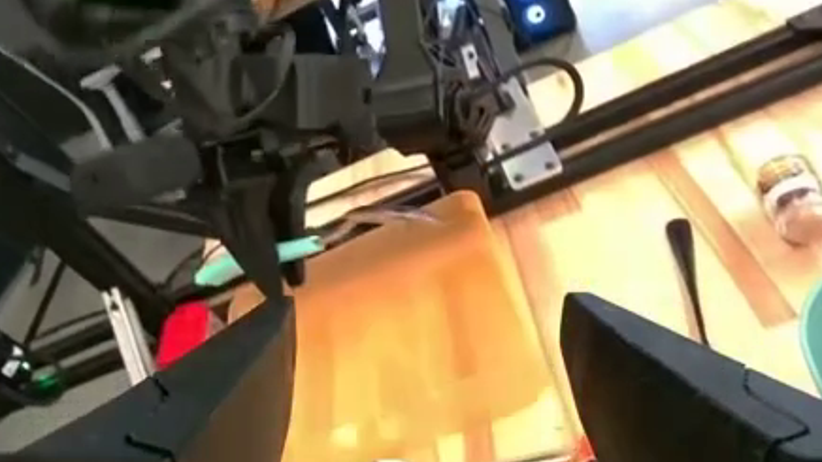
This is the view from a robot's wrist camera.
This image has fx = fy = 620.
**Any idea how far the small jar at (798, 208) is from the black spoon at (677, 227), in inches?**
3.5 inches or so.

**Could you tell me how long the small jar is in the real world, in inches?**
Estimated 2.5 inches.

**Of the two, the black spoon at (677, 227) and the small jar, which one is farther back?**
The black spoon is the farther one.

